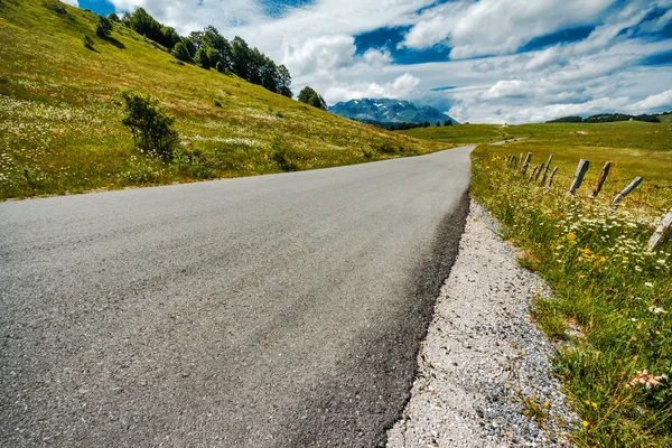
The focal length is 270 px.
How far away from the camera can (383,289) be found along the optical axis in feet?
14.3

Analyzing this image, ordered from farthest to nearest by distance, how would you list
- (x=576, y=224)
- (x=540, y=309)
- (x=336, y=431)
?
(x=576, y=224) > (x=540, y=309) > (x=336, y=431)

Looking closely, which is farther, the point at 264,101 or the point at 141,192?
the point at 264,101

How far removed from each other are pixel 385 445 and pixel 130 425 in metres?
1.96

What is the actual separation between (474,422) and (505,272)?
11.5ft

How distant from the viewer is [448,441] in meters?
2.23

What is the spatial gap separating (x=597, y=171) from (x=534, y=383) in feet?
129

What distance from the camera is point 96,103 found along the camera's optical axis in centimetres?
2469

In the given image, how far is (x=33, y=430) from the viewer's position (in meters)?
1.94

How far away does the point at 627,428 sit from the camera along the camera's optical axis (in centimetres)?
226

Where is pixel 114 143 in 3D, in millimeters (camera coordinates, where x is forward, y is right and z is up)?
(14414, -11631, 4211)

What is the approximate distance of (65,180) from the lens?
29.5ft

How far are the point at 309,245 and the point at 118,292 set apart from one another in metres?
3.11

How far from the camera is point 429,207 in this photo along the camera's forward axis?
9594mm

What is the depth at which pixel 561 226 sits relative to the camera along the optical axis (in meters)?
6.65

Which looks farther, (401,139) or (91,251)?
(401,139)

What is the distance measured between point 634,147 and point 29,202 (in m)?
101

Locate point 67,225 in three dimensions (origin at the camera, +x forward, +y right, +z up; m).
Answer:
(5.41, -5.29, -0.03)

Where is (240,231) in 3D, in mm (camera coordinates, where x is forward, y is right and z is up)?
(5949, -2078, -158)

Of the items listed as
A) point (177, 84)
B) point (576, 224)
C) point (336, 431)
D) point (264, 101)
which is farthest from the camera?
point (264, 101)

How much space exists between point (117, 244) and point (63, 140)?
45.4 ft

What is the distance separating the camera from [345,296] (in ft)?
13.3

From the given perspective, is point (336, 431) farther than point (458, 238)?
No
